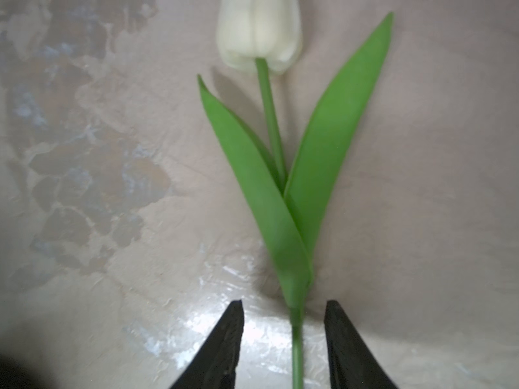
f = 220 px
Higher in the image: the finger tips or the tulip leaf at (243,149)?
The tulip leaf at (243,149) is higher in the image.

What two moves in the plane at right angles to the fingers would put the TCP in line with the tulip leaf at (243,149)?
The offset is 16 mm to the left and 60 mm up.

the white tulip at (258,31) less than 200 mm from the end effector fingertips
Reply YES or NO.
YES

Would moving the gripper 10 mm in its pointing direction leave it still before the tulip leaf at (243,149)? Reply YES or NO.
YES

